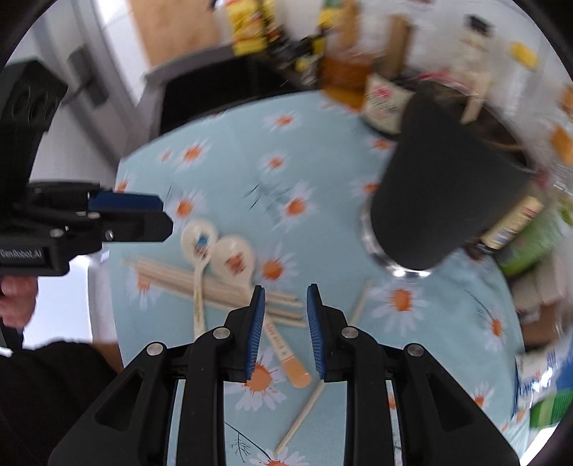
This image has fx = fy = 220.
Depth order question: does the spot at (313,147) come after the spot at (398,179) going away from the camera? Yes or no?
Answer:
yes
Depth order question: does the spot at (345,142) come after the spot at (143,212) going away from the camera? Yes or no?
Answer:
yes
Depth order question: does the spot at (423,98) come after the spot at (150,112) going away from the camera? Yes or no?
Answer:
no
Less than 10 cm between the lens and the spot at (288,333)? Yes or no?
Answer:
no
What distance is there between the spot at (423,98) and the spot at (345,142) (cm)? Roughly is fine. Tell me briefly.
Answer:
About 21 cm apart.
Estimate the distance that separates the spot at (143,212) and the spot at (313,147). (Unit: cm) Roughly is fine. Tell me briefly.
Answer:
Best guess: 24 cm.
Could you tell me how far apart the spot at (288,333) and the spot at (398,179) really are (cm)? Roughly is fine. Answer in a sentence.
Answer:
My estimate is 16 cm.
